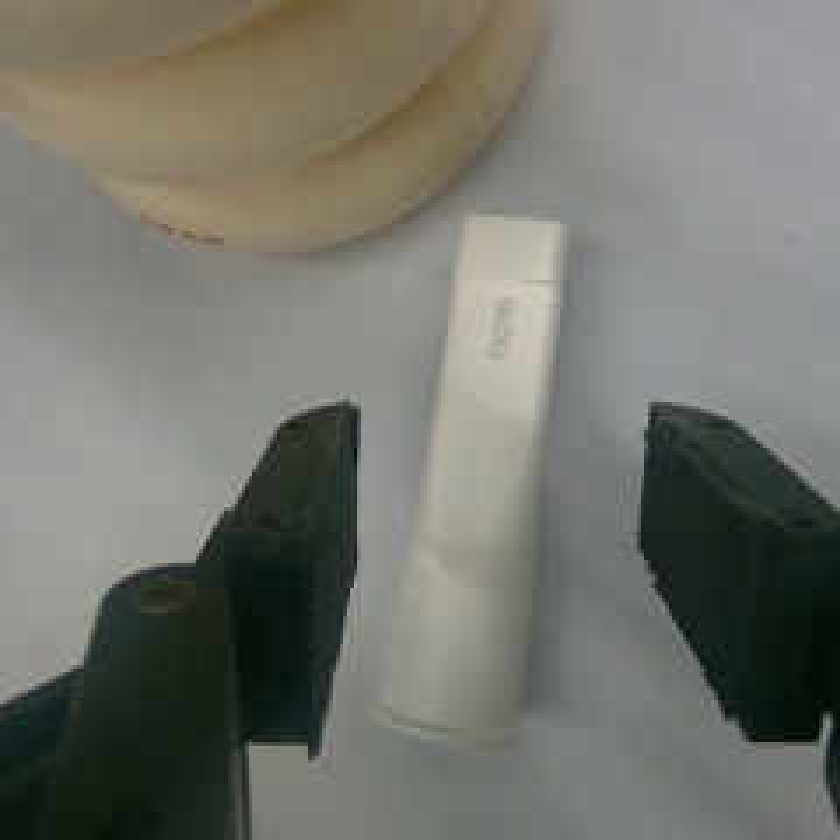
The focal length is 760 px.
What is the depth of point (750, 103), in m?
0.145
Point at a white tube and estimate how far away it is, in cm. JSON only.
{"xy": [463, 621], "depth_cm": 12.2}
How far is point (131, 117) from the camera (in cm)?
10.1
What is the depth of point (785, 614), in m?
0.074
